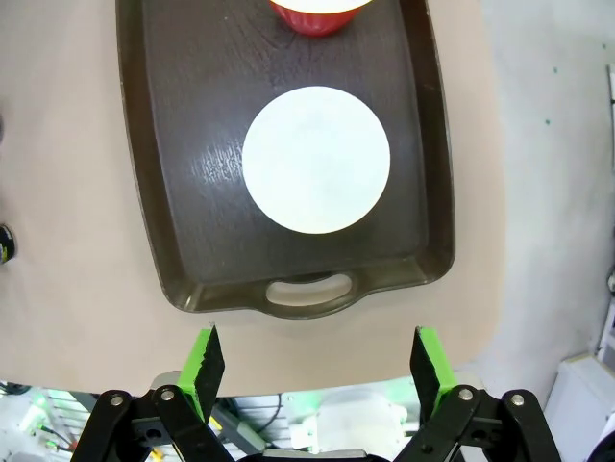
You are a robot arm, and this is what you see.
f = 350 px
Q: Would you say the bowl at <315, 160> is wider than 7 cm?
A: Yes.
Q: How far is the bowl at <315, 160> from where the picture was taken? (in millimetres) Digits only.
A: 259
